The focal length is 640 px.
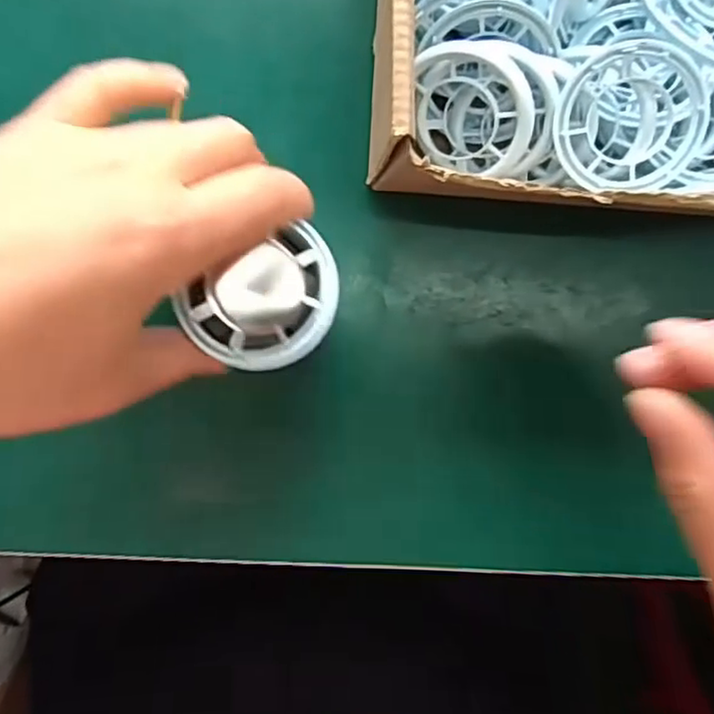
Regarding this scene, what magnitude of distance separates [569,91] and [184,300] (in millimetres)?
164

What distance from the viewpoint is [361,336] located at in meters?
0.28

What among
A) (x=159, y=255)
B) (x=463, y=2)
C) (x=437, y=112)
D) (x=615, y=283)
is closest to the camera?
(x=159, y=255)

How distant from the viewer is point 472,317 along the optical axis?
283 millimetres

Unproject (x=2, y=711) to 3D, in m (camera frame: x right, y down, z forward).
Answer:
(-0.284, 0.274, 0.537)

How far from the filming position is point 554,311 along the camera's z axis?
0.29 meters

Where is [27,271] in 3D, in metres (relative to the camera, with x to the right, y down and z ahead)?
(-0.078, -0.021, 0.146)

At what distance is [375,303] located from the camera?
27.7 cm

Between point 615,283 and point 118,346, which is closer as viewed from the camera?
point 118,346

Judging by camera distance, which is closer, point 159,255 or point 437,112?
point 159,255

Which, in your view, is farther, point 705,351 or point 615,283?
point 615,283

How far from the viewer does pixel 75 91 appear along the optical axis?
187 mm

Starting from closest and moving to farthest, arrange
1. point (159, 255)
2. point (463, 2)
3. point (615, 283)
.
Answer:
point (159, 255)
point (463, 2)
point (615, 283)

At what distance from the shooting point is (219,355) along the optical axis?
0.718 ft

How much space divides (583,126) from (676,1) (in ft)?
0.23

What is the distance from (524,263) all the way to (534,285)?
1.1 centimetres

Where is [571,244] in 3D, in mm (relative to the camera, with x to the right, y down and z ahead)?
(93, -53, 282)

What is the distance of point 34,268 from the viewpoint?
0.482 ft

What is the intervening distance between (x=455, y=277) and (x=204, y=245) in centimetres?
13.7

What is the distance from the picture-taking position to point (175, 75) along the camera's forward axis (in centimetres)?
21.7

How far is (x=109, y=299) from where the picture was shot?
0.16m

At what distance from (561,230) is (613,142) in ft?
0.14

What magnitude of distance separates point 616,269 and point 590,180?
5.1cm
